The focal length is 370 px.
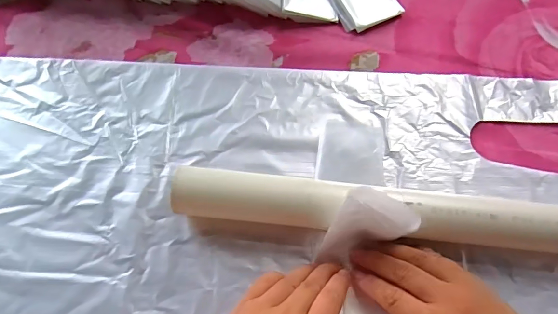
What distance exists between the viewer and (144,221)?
1.028 ft

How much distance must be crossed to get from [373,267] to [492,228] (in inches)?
3.77

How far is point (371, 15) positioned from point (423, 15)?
2.43 inches

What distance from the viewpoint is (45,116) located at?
0.350 metres

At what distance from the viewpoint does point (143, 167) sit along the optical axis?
1.085 ft

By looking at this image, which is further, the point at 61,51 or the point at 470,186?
the point at 61,51

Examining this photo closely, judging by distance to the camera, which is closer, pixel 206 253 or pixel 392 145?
pixel 206 253

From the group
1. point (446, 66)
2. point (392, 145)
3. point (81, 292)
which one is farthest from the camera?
point (446, 66)

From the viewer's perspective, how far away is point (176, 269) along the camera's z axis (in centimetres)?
29.8

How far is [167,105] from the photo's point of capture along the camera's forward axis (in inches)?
14.07

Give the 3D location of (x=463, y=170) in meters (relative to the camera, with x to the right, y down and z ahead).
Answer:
(0.169, 0.012, 0.327)

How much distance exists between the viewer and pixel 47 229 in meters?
0.314

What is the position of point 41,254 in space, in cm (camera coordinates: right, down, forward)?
(-18.7, 7.8, 30.7)

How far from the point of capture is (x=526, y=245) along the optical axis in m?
0.267

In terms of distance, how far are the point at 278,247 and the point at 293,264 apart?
0.019m

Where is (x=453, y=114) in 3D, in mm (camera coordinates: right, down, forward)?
(168, -41, 346)

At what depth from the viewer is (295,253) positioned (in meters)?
0.303

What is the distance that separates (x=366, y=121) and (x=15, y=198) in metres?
0.310

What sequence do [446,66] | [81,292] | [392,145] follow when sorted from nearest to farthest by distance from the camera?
[81,292] → [392,145] → [446,66]

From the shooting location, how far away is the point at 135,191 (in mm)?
322

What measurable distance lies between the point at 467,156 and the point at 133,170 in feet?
0.987

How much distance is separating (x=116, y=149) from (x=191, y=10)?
0.167 meters

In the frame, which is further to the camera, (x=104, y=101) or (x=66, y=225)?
(x=104, y=101)
